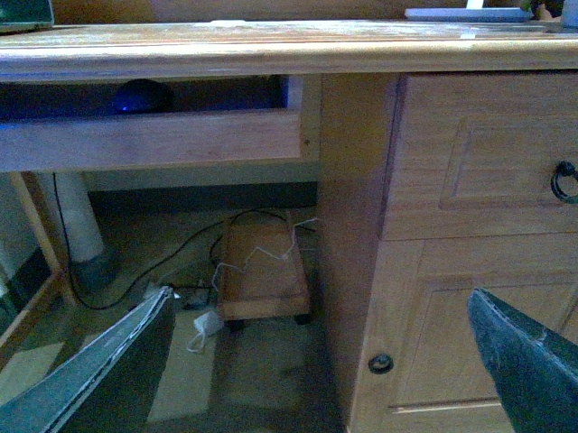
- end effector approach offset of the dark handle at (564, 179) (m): 0.309
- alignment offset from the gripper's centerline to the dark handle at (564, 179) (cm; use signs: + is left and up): (-31.1, -9.7)
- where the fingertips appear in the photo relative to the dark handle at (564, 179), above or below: below
